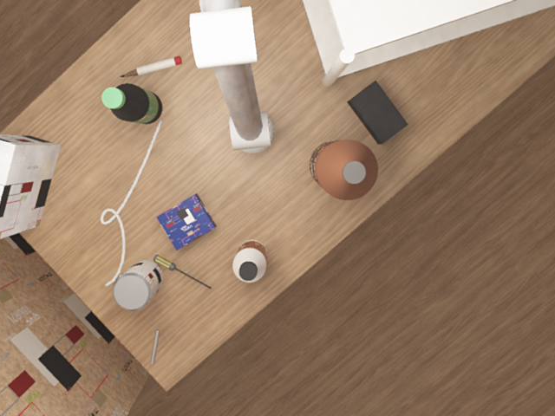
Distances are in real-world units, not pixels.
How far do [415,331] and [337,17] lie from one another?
4.761 feet

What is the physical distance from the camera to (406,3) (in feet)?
2.578

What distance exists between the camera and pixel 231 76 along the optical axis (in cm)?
69.6

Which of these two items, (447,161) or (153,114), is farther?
(447,161)

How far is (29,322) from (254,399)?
0.972 metres

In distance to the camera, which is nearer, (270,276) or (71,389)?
(270,276)

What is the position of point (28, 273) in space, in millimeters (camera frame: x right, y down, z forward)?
(-586, 154, 1437)

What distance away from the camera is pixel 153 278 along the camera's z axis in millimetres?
1065

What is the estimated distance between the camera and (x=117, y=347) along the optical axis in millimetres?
1541

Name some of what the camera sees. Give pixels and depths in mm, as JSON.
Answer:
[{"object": "box", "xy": [186, 221], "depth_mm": 1109}, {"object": "bottle", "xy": [250, 261], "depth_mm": 1000}, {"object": "screwdriver", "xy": [172, 266], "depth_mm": 1133}]

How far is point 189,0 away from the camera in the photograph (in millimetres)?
1099

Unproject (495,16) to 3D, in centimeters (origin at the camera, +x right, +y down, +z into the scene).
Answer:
(38.0, -33.5, 108.4)

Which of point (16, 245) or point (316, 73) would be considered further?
point (16, 245)

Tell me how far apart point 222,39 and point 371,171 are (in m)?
0.338

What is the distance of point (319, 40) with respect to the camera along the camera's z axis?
1.088 meters

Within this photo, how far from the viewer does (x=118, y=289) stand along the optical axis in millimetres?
1027

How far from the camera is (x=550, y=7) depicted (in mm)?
1098

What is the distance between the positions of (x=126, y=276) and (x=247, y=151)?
11.84 inches
